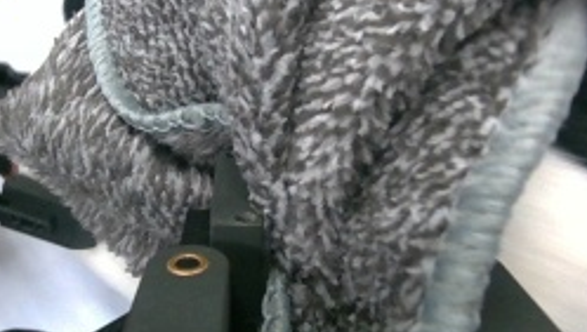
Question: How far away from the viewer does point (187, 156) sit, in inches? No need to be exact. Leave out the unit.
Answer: 4

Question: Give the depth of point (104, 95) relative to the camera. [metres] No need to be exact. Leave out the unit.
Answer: 0.10

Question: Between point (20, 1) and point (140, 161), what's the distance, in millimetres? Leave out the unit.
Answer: 445

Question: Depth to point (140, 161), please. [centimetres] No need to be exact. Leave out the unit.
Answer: 10

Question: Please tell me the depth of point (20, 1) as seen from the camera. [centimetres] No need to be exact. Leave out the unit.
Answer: 45

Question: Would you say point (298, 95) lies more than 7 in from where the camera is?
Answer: no

